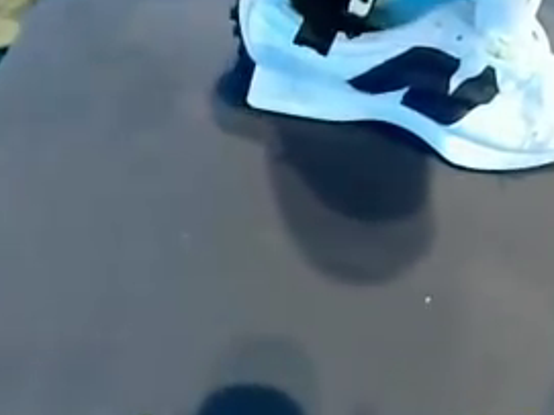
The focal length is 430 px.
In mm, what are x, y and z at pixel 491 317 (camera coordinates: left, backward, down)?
(-145, -258, 72)

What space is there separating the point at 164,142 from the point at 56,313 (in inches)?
5.59

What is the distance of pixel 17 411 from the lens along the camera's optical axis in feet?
0.755

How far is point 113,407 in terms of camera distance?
235 mm

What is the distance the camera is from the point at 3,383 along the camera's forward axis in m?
0.237

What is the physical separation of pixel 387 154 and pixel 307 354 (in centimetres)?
15.2

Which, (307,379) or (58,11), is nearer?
(307,379)

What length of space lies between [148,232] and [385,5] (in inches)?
8.62

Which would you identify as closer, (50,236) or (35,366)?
(35,366)

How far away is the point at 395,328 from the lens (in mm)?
256

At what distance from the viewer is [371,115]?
0.987 ft

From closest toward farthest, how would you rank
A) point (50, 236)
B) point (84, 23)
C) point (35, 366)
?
1. point (35, 366)
2. point (50, 236)
3. point (84, 23)

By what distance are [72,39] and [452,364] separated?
1.353 feet

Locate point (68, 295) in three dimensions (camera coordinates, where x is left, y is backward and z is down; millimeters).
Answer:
(142, -262, 54)

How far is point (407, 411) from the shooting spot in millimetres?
236

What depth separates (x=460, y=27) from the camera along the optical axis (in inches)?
8.80

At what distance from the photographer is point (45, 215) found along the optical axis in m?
0.283

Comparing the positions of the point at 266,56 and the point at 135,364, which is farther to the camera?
the point at 266,56

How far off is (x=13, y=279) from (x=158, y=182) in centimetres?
12.8

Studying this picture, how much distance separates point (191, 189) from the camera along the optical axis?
29.1 centimetres

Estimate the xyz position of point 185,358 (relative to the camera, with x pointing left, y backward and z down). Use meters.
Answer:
(0.058, -0.248, 0.091)

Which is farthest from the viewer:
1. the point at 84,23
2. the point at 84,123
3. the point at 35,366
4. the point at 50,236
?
the point at 84,23

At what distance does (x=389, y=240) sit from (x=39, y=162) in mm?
267
